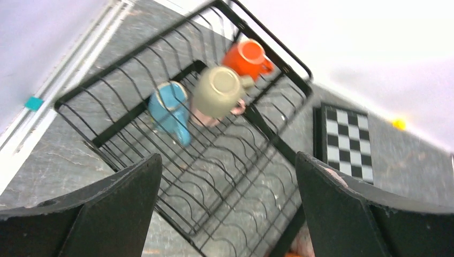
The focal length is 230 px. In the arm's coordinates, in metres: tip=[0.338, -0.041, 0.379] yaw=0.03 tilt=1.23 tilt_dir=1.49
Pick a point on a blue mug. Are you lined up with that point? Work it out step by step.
Blue mug: pixel (166, 101)
Where the gripper would land if it went straight down: (176, 192)
Gap right in the image ≈ -0.038 m
Gap up in the image ≈ 0.143 m
Image right, in the arm's axes = (cos(yaw), sin(yaw)) = (cos(0.03), sin(0.03)) = (1.000, 0.030)
Image up, in the arm's axes = (-sin(yaw), cos(yaw)) = (-0.030, 1.000)
Move = gap right · image right + gap up · image up = -0.038 · (1.000, 0.030) + 0.143 · (-0.030, 1.000) = (-0.042, 0.142) m
Target = tip + move = (0.338, -0.041) + (-0.042, 0.142) = (0.296, 0.101) m
Length of the move = √((-0.042)² + 0.142²) = 0.148 m
Lined up (within 0.02 m)? 0.148 ≥ 0.02, so no
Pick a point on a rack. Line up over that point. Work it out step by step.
Rack: pixel (229, 203)
Where the gripper would land if it went straight down: (176, 192)
Gap right in the image ≈ 0.111 m
Gap up in the image ≈ -0.019 m
Image right, in the arm's axes = (cos(yaw), sin(yaw)) = (cos(0.03), sin(0.03)) = (1.000, 0.030)
Image up, in the arm's axes = (-sin(yaw), cos(yaw)) = (-0.030, 1.000)
Move = gap right · image right + gap up · image up = 0.111 · (1.000, 0.030) + (-0.019) · (-0.030, 1.000) = (0.112, -0.016) m
Target = tip + move = (0.338, -0.041) + (0.112, -0.016) = (0.450, -0.057) m
Length of the move = √(0.112² + (-0.016)²) = 0.113 m
Lined up before moving (within 0.02 m)? 0.113 ≥ 0.02, so no
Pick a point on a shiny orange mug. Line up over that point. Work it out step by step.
Shiny orange mug: pixel (244, 59)
Where the gripper would land if it went straight down: (176, 192)
Gap right in the image ≈ 0.058 m
Gap up in the image ≈ 0.163 m
Image right, in the arm's axes = (cos(yaw), sin(yaw)) = (cos(0.03), sin(0.03)) = (1.000, 0.030)
Image up, in the arm's axes = (-sin(yaw), cos(yaw)) = (-0.030, 1.000)
Move = gap right · image right + gap up · image up = 0.058 · (1.000, 0.030) + 0.163 · (-0.030, 1.000) = (0.053, 0.165) m
Target = tip + move = (0.338, -0.041) + (0.053, 0.165) = (0.391, 0.124) m
Length of the move = √(0.053² + 0.165²) = 0.173 m
Lined up before moving (within 0.02 m)? 0.173 ≥ 0.02, so no
